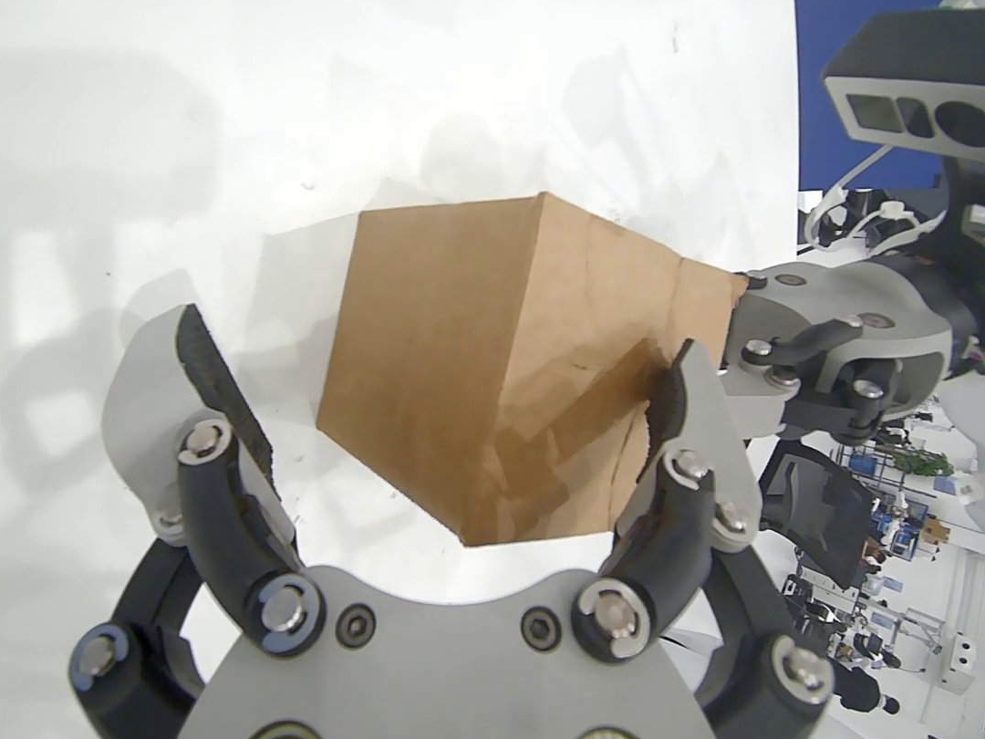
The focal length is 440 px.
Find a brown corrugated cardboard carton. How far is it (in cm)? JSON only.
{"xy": [502, 340], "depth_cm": 9.3}
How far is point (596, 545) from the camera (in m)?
0.309
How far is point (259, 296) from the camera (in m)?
0.137
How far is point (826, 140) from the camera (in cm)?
108.3
